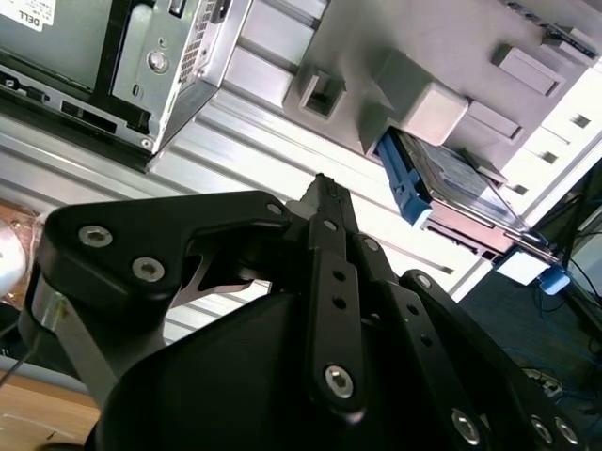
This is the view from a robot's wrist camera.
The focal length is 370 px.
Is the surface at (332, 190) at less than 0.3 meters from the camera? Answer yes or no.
Yes.
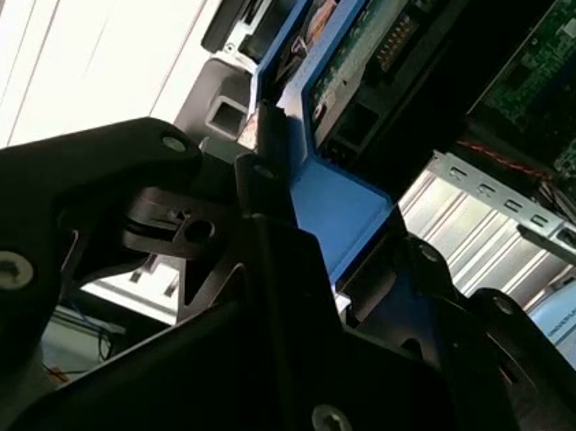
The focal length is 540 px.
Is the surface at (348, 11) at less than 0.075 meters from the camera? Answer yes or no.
No.
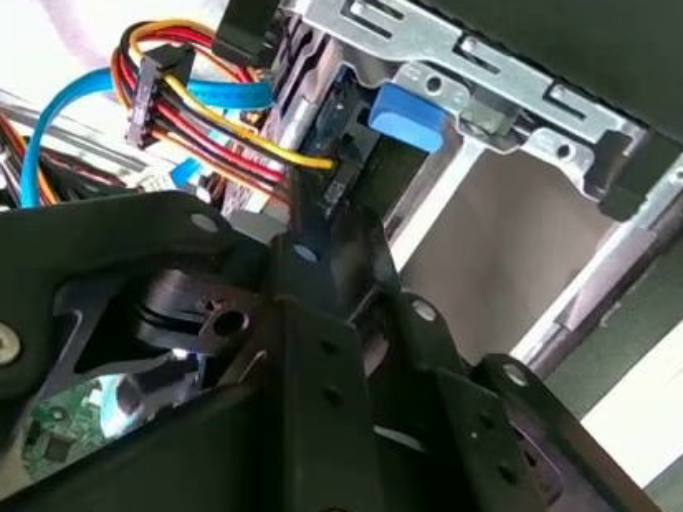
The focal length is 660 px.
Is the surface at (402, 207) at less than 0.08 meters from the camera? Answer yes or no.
No.
